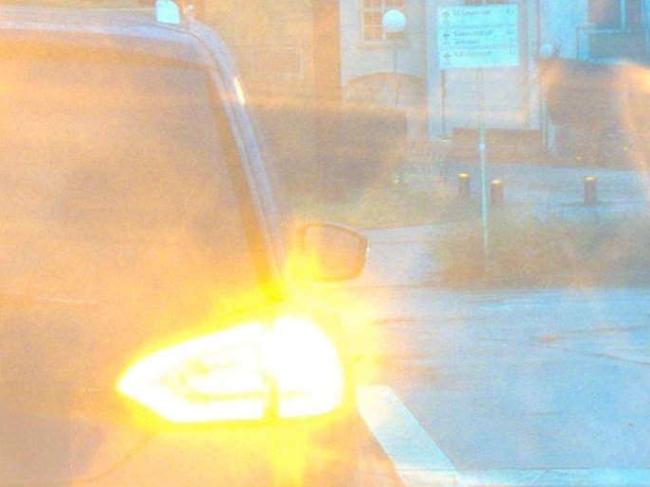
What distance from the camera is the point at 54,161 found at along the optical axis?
5552 millimetres

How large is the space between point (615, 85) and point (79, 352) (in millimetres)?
8175

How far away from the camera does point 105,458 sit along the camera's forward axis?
18.2 ft

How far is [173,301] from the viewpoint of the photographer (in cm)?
557

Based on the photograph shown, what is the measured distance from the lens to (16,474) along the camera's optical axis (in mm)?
5491

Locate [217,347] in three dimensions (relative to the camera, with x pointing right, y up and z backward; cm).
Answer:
(-19, -18, -563)

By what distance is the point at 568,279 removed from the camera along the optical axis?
1356cm

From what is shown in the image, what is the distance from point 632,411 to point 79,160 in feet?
27.2

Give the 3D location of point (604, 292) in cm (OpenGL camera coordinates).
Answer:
(116, -20, -1350)

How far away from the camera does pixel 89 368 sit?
18.1ft

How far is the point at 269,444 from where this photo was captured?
5614mm

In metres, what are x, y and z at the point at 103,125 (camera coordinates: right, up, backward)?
(-0.38, 0.20, -5.54)

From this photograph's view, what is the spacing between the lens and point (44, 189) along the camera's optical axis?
551 cm

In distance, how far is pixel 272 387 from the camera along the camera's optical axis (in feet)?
18.4
